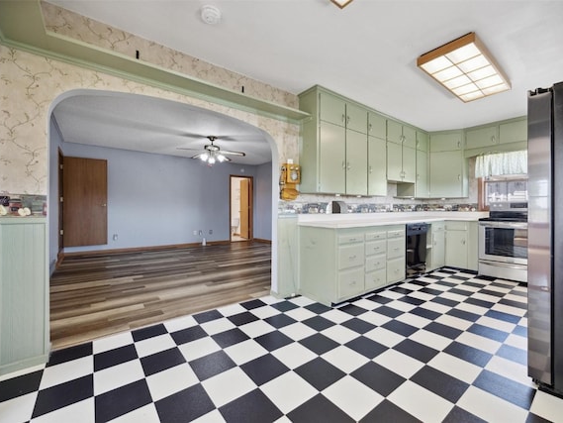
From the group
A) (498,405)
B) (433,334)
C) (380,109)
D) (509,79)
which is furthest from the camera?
(380,109)

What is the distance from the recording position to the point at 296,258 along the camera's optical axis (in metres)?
3.25

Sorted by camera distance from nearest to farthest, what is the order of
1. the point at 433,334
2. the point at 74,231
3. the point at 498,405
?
the point at 498,405, the point at 433,334, the point at 74,231

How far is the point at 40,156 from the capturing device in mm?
1882

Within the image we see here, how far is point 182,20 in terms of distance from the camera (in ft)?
6.58

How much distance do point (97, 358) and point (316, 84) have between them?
330 cm

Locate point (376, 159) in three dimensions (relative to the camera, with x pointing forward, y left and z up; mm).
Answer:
(3888, -1439, 781)

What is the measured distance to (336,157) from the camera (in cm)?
332

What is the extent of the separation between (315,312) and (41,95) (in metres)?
2.89

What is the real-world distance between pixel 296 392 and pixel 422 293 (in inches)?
92.1

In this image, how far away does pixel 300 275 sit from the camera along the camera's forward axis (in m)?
3.22

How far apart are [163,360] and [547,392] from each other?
2446mm

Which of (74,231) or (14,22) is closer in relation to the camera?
(14,22)

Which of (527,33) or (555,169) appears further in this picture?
(527,33)

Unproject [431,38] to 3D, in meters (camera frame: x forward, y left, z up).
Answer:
(2.16, -1.27, 1.46)

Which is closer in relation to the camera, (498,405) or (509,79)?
(498,405)

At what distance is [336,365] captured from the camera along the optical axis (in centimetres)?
178

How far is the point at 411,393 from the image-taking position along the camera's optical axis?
1.50 m

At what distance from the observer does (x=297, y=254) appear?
3261 millimetres

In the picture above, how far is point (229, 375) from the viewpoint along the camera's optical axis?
1691 mm

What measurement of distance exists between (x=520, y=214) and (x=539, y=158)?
336 cm

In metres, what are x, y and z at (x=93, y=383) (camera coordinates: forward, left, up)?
(1.63, 1.17, -1.07)

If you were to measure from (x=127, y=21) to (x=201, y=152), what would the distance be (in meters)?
4.31
